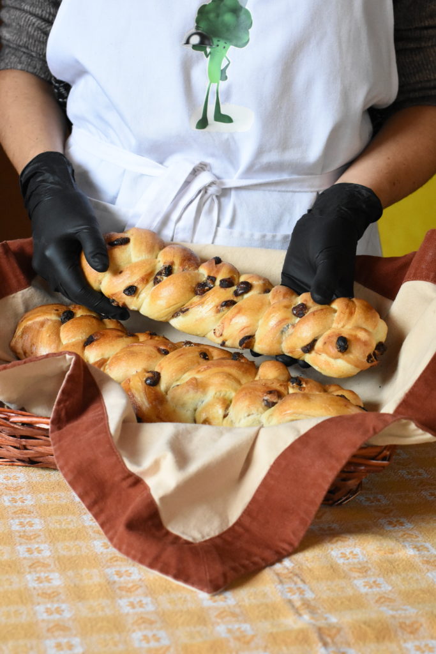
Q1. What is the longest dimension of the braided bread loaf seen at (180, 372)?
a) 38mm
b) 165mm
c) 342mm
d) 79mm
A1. c

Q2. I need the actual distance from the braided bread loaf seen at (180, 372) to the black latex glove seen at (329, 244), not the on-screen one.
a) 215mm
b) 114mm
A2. a

